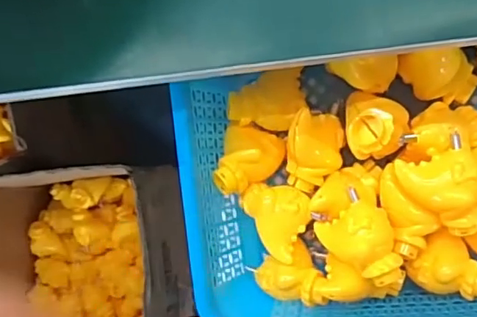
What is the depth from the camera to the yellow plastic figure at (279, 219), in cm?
43.0
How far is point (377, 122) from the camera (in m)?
0.380
